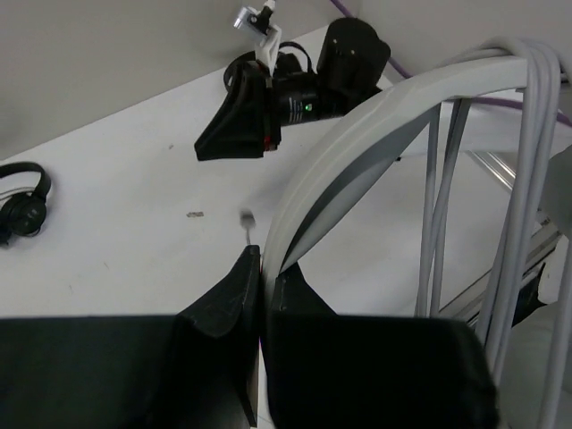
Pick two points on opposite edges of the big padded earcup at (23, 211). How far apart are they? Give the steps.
Real span ≈ 6.6 cm
Edge pixels: (12, 231), (33, 196)
Span in the image = √((33 - 12)² + (231 - 196)²) = 41 px
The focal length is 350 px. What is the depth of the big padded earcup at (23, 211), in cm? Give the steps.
Depth = focal length · real span / span in the image = 350 · 6.6 / 41 = 56.3 cm
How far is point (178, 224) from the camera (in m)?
0.643
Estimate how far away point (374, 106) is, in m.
0.108
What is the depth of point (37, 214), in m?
0.605
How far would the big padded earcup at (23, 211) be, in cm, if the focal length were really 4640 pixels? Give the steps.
Depth = focal length · real span / span in the image = 4640 · 6.6 / 41 = 746.9 cm
